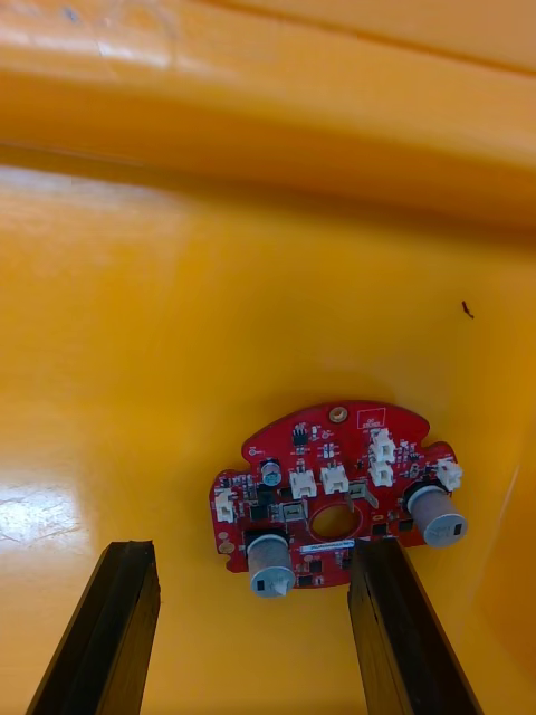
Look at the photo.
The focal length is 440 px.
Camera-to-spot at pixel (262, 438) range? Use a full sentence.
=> The camera sees the spot at pixel (262, 438) at a depth of 6 inches.
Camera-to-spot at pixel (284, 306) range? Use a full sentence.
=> The camera sees the spot at pixel (284, 306) at a depth of 6 inches.
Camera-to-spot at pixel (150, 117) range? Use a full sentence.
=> The camera sees the spot at pixel (150, 117) at a depth of 3 inches.
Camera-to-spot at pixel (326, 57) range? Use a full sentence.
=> The camera sees the spot at pixel (326, 57) at a depth of 3 inches.
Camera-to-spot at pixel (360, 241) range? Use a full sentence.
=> The camera sees the spot at pixel (360, 241) at a depth of 6 inches.
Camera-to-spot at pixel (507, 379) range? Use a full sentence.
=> The camera sees the spot at pixel (507, 379) at a depth of 7 inches.
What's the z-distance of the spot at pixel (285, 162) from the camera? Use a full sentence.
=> In camera coordinates, the spot at pixel (285, 162) has a depth of 4 inches.
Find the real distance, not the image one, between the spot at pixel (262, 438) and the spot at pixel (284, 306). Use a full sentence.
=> As the crow flies, the spot at pixel (262, 438) to the spot at pixel (284, 306) is 2 inches.
